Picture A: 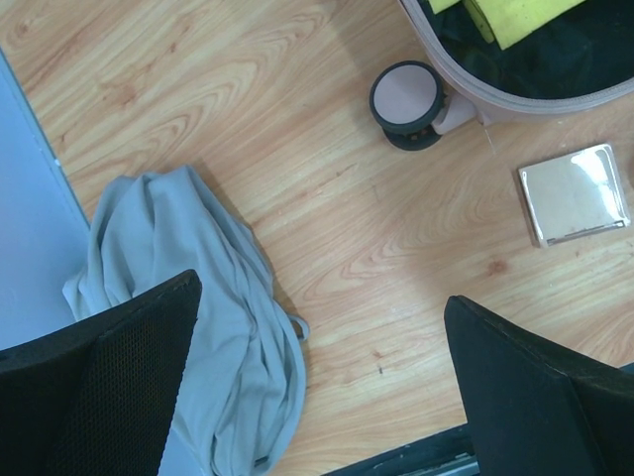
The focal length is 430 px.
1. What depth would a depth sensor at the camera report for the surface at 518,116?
26.2 cm.
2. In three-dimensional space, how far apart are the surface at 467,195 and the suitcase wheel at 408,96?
10.2 cm.
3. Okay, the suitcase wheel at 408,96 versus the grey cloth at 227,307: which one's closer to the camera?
The suitcase wheel.
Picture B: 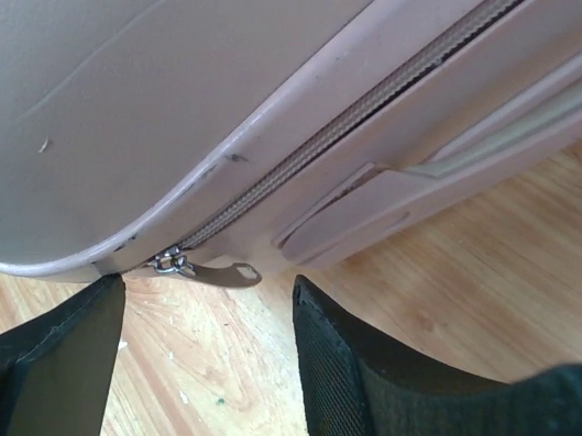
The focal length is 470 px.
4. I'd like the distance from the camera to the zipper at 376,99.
11.2 cm.
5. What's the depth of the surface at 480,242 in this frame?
21.9 cm.
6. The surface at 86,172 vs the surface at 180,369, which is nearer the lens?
The surface at 86,172.
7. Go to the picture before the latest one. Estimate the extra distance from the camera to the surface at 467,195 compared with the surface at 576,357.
26.9 cm.
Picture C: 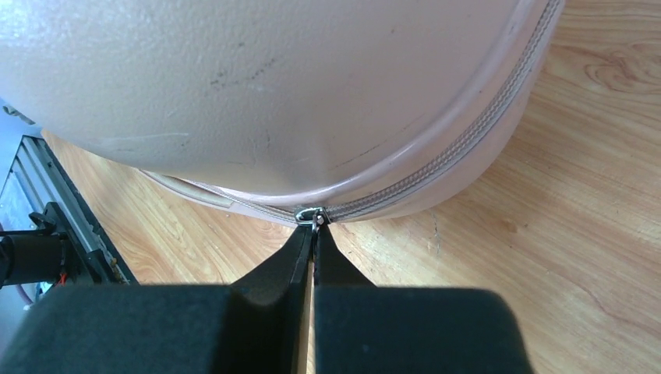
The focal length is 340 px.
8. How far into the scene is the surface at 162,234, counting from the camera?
36.8 cm.
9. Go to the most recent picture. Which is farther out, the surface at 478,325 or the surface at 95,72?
The surface at 95,72.
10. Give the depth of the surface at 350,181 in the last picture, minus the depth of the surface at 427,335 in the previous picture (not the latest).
-10.9 cm.
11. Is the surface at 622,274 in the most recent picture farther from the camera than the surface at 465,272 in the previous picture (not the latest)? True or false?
False.
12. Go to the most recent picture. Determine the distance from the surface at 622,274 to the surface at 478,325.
19.4 cm.
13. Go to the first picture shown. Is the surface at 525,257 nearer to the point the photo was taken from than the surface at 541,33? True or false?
False.
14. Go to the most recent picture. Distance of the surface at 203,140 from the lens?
8.3 cm.
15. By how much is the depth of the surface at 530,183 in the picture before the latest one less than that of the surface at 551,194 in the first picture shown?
11.9 cm.
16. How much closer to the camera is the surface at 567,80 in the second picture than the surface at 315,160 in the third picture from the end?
25.4 cm.
